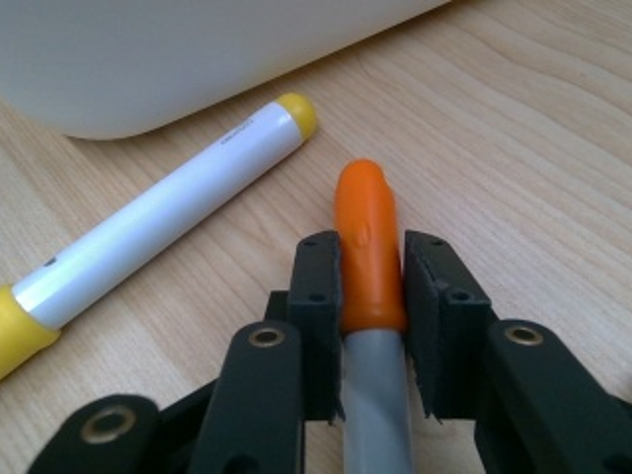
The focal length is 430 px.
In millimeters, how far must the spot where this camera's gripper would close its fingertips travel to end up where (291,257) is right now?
21

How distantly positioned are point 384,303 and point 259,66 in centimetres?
8.0

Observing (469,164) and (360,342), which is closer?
(360,342)

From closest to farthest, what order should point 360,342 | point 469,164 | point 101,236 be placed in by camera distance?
point 360,342, point 101,236, point 469,164

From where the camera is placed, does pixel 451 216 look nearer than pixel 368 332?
No

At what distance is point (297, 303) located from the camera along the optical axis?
6.9cm

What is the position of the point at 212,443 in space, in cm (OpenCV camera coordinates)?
(-1.2, 2.3, 4.9)

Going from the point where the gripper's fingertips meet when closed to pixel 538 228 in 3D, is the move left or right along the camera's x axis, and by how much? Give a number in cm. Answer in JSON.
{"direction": "right", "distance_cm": 4.9}

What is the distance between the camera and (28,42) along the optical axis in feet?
0.305

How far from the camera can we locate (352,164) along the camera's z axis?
0.115 metres

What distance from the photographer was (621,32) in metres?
0.151

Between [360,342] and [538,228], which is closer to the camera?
[360,342]

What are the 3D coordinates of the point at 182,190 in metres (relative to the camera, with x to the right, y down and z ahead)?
(-0.034, -0.012, 0.113)

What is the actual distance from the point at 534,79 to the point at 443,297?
4.37 inches

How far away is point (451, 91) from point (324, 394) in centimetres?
11.1

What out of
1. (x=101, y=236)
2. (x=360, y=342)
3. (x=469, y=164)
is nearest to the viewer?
(x=360, y=342)

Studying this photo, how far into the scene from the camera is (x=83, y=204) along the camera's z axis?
0.128 metres

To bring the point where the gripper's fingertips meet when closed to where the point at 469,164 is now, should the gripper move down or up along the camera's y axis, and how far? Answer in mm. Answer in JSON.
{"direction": "up", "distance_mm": 29}

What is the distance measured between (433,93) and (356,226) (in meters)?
0.072

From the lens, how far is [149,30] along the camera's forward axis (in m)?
0.100

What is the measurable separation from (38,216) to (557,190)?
0.499 feet

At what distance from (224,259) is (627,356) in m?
0.106

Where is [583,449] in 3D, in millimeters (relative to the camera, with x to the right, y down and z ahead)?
(29, 23, 46)

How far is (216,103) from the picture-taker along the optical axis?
0.428ft

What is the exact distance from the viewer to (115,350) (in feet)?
0.358

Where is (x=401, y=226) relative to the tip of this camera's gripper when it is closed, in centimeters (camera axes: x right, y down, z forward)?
(1.0, -1.0, 0.4)

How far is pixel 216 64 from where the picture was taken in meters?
0.117
